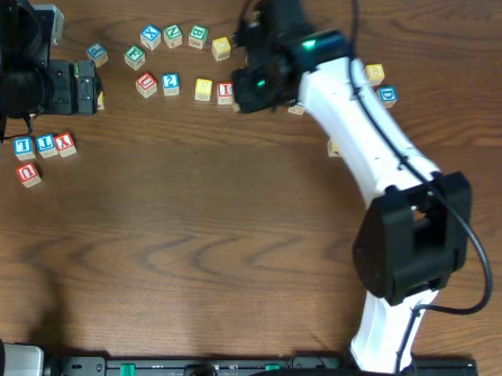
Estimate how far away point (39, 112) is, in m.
0.632
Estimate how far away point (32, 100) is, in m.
0.581
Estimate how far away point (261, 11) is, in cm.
67.7
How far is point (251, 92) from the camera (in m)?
0.767
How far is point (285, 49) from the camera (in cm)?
60.1
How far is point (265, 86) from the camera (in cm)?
72.5
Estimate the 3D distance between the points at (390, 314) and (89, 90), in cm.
43.2
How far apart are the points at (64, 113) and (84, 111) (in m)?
0.027
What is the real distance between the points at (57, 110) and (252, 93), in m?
0.298
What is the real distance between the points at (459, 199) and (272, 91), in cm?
31.1
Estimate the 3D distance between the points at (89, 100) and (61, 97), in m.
0.035
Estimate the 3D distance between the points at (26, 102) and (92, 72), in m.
0.098
